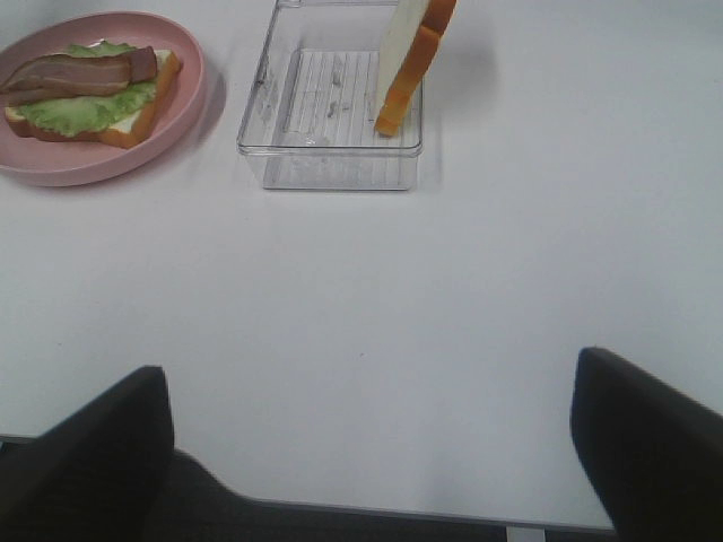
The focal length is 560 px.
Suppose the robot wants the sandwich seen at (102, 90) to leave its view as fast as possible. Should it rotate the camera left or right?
right
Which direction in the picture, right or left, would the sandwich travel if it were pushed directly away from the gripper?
left
